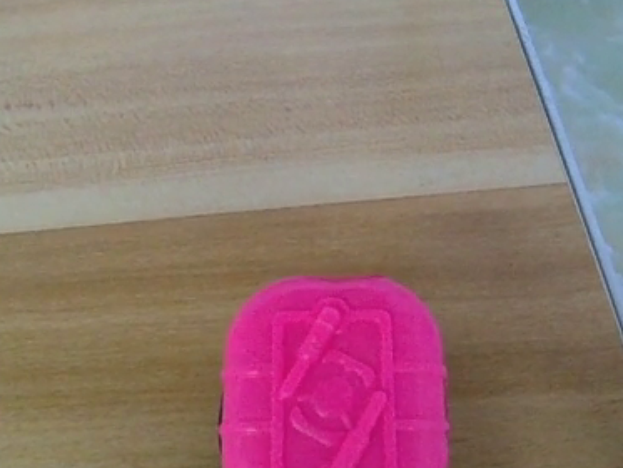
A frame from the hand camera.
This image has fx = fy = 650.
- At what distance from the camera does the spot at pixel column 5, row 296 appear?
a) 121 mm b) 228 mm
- a
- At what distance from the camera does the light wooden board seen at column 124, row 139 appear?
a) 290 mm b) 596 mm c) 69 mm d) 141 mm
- d
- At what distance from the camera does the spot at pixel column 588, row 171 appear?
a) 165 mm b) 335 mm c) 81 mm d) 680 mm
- b
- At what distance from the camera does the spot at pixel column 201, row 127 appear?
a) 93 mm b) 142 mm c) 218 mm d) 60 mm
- b
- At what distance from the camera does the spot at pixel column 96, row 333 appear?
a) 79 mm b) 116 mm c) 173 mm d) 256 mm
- b
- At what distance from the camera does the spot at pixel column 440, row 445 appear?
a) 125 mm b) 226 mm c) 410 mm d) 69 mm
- d
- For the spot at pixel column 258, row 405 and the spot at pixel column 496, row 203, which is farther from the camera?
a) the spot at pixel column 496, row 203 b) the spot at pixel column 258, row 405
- a
